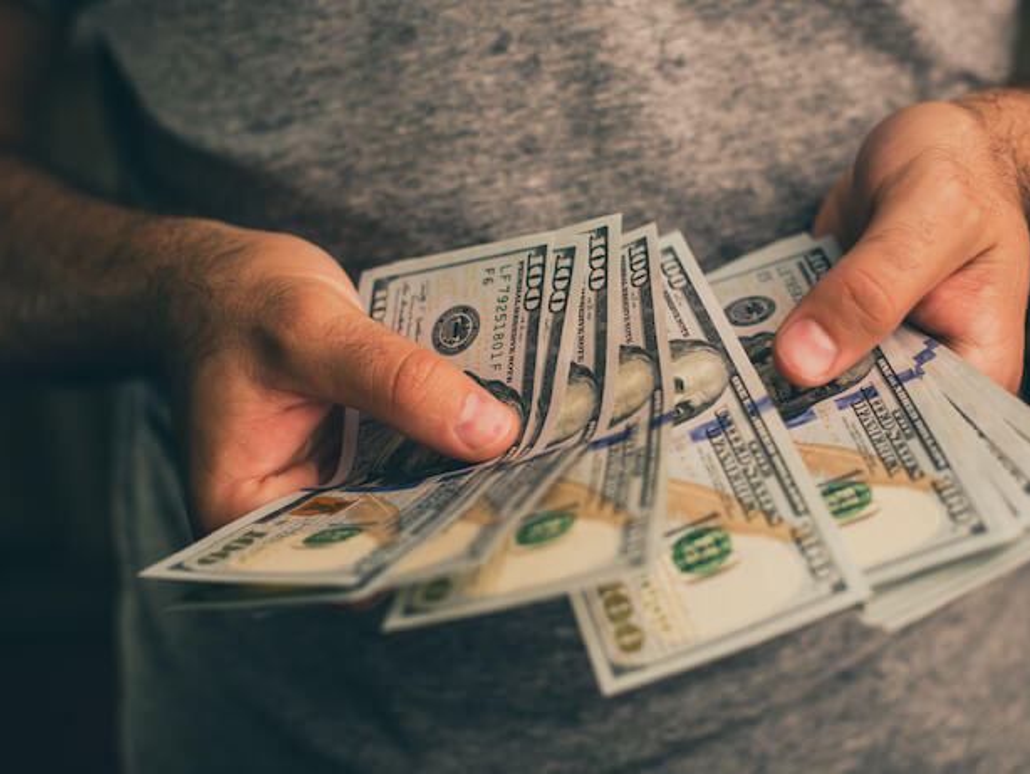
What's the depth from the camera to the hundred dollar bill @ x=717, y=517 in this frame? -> Roughly 32.5 cm.
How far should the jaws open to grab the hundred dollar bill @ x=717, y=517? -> Roughly 5.8 cm.
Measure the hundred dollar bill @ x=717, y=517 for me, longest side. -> Roughly 14.5 cm.
